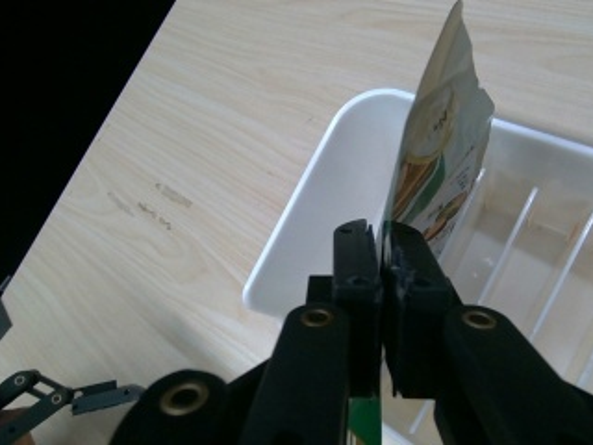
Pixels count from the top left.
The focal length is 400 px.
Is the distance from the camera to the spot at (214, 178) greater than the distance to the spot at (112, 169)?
No

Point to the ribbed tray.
(312, 223)

